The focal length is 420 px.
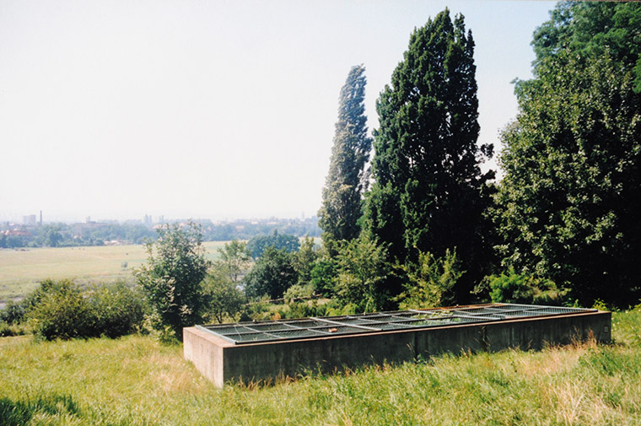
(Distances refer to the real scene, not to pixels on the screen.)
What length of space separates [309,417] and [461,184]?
67.2ft

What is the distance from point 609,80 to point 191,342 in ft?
64.1

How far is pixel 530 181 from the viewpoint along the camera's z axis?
19.4 meters

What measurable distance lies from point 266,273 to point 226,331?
122 feet

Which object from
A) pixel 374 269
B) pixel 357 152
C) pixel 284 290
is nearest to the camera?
pixel 374 269

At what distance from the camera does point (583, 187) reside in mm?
17328

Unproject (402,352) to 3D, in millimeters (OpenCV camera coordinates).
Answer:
(1990, 3367, 10227)

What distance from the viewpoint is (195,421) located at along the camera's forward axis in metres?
5.79

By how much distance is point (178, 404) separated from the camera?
6820 mm

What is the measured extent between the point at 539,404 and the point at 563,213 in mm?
14968

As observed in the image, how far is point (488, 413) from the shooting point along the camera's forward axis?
5211 millimetres

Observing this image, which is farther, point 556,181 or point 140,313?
point 140,313

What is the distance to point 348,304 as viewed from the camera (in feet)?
77.3

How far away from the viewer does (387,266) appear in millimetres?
23766

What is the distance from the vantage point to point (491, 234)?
75.0 ft

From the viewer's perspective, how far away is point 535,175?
1881cm

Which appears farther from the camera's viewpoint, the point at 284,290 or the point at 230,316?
the point at 284,290

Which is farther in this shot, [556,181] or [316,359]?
[556,181]

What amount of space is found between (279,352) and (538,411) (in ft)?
17.6

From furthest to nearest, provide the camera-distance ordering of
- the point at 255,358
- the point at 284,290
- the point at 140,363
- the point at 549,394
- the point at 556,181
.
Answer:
the point at 284,290 > the point at 556,181 > the point at 140,363 > the point at 255,358 > the point at 549,394

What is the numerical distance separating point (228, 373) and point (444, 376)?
4323mm

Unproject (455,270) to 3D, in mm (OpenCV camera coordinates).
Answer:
(6741, 2856, 21047)

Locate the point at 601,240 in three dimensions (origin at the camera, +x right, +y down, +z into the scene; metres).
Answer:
(11.46, 1.13, 17.22)
